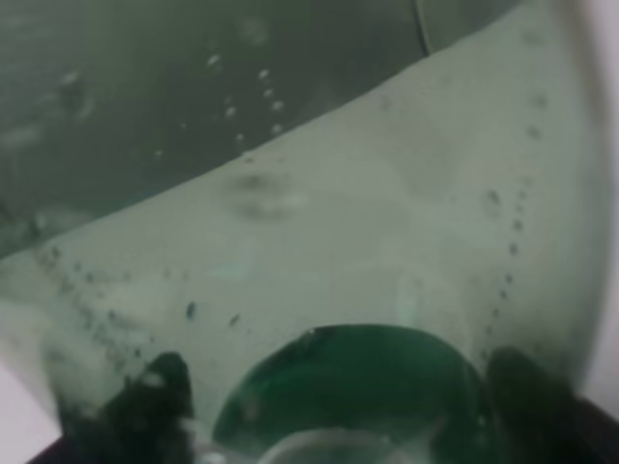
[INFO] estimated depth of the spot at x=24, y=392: 26 centimetres
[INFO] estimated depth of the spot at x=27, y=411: 25 centimetres
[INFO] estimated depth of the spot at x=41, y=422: 24 centimetres
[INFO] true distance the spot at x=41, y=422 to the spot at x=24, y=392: 2 centimetres
